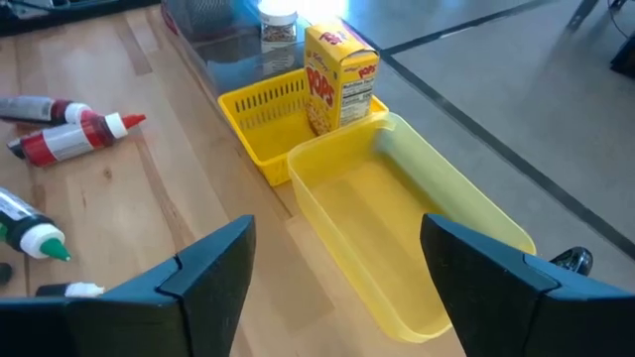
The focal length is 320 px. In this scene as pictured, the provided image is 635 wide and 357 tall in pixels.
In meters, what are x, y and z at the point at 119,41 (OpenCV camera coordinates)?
(-0.314, -0.216, 0.511)

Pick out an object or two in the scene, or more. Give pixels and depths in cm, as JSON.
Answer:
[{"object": "long yellow tray", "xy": [397, 228], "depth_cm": 31.8}]

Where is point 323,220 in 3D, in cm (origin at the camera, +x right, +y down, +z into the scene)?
(0.7, 3.6, 26.2)

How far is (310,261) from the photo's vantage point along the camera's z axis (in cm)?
29.7

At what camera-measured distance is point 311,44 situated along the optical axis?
0.312 metres

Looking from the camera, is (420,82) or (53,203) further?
(420,82)

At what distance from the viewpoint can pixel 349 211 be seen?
0.329 m

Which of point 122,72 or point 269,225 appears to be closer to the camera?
point 269,225

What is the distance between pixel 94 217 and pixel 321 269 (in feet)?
0.759

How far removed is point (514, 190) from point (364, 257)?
4.576ft

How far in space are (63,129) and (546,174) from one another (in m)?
1.760

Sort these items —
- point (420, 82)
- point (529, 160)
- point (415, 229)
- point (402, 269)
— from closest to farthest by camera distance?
point (402, 269) < point (415, 229) < point (529, 160) < point (420, 82)

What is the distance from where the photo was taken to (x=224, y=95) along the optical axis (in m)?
0.348

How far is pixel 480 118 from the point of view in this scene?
1.700 meters

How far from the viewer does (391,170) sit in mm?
356

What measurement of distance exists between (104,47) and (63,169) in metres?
0.250

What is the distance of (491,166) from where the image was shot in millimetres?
1501

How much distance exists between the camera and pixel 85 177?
34.7cm
